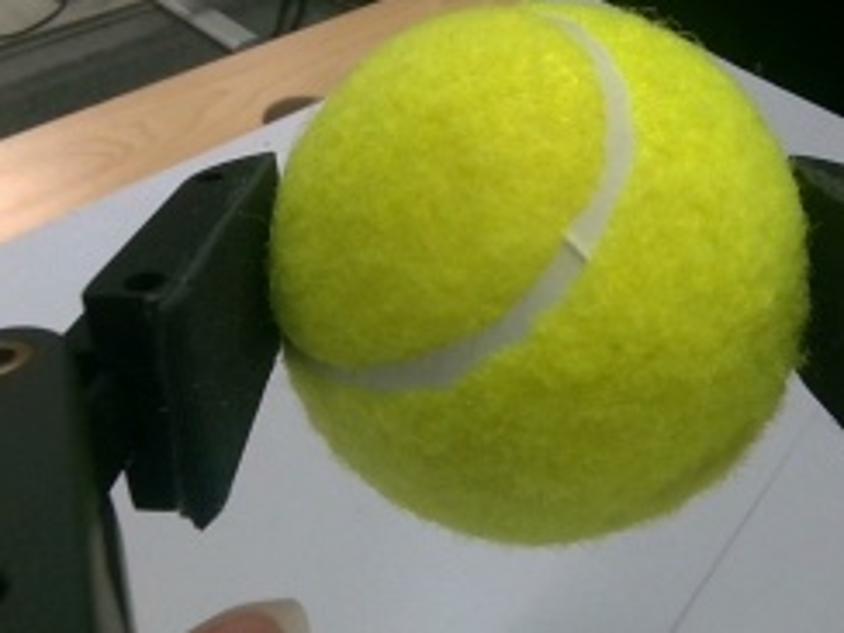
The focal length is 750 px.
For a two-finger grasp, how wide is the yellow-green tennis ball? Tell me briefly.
Around 67 mm across.
